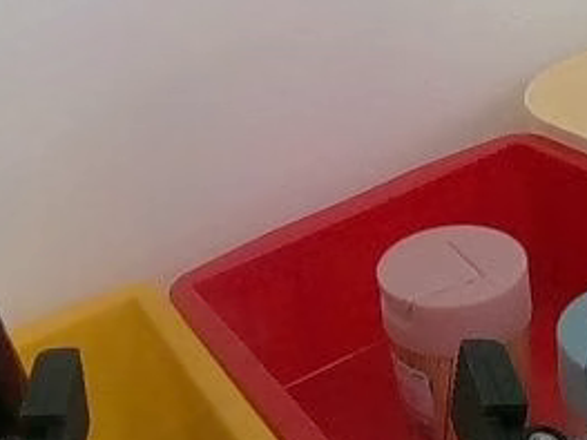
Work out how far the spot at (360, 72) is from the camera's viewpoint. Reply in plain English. Measured from the camera, the spot at (360, 72) is 41.5cm away.
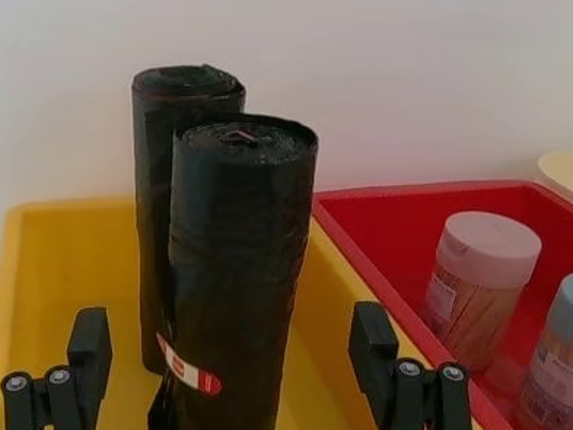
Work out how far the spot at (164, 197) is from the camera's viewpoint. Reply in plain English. Measured from the camera, the spot at (164, 197) is 25.5cm away.
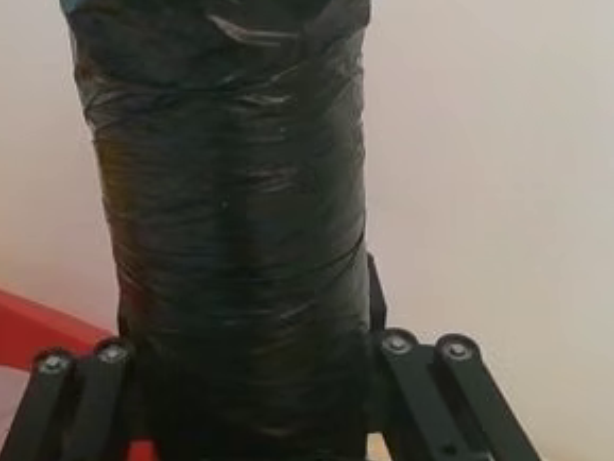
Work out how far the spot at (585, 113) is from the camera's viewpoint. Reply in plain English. Measured from the camera, the spot at (585, 113) is 32.8cm away.
